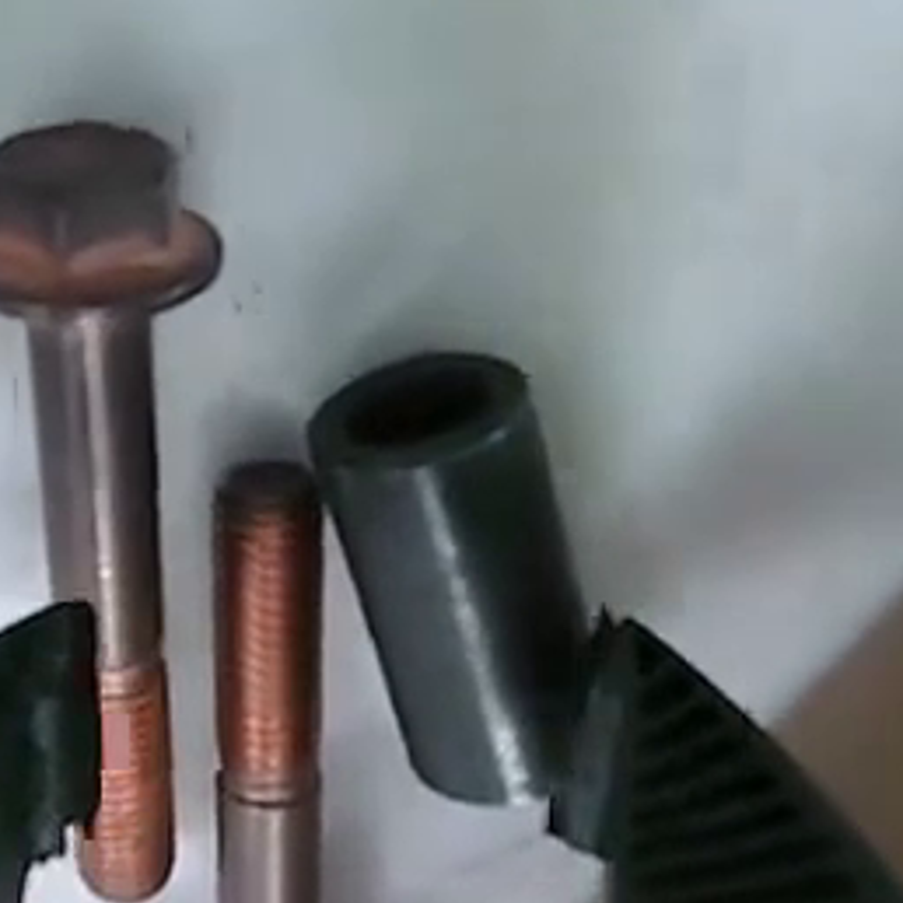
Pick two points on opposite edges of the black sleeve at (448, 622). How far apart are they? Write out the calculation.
Actual span ≈ 1.8 cm
Endpoints: (376, 647), (575, 581)
Span in the image = sqrt((575 - 376)^2 + (647 - 581)^2) = 210 px
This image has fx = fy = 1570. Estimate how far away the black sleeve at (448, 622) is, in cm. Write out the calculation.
Distance = focal length * actual span / span in the image = 1570 * 1.8 / 210 = 13.5 cm
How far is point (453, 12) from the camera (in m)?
0.120
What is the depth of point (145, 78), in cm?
12.2
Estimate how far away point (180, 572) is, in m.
0.148
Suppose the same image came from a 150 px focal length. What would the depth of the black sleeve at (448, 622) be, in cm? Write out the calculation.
Distance = focal length * actual span / span in the image = 150 * 1.8 / 210 = 1.3 cm
